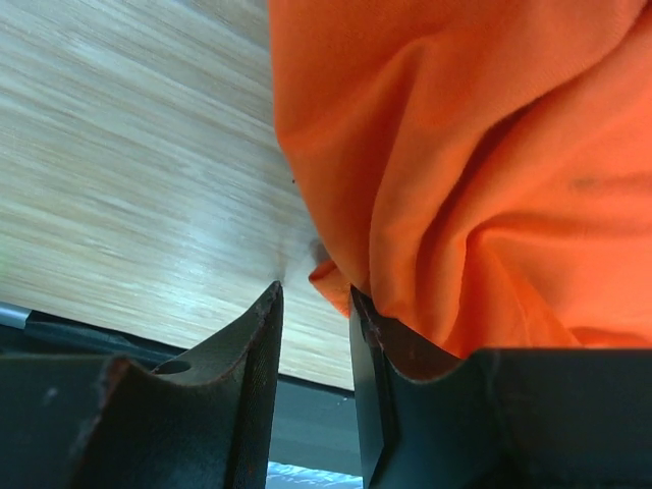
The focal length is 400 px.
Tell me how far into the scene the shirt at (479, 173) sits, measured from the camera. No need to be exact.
10 cm
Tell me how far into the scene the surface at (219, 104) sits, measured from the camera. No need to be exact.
10 cm
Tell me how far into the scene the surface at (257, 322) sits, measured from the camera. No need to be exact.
11 cm
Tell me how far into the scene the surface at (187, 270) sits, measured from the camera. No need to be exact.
15 cm
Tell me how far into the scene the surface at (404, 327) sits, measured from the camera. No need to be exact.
10 cm
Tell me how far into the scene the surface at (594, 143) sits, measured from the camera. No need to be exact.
10 cm
